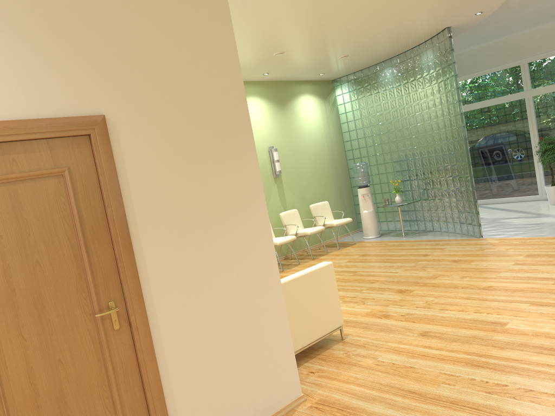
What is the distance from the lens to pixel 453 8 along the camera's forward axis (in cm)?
642

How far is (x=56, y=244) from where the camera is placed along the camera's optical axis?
2392 millimetres

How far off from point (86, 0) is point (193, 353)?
6.78 ft

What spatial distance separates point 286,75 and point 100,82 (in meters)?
6.59

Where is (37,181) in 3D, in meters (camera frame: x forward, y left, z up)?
(2.35, 1.18, 0.13)

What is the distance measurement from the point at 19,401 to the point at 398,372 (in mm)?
2542

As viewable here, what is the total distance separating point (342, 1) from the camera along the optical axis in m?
5.30

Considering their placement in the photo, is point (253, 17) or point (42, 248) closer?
point (42, 248)

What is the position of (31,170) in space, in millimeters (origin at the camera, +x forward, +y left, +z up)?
(2336, 1197, 183)

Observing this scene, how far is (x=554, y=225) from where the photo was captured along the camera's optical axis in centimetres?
765

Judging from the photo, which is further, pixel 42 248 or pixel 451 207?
pixel 451 207

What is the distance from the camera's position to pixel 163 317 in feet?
9.02

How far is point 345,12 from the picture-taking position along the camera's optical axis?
5.72 meters

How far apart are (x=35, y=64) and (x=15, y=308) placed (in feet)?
3.89

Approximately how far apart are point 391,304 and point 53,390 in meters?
3.71

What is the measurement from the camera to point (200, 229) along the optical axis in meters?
2.96

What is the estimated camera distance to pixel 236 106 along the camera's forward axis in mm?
3222

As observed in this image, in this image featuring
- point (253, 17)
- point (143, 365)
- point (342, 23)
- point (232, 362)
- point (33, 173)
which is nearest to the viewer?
point (33, 173)

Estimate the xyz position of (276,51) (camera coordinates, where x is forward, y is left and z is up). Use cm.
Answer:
(694, 2, 226)

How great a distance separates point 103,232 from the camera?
2560 millimetres

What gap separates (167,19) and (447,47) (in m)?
5.87

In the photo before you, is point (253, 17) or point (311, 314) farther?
point (253, 17)

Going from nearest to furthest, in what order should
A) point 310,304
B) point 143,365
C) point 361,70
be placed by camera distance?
point 143,365
point 310,304
point 361,70
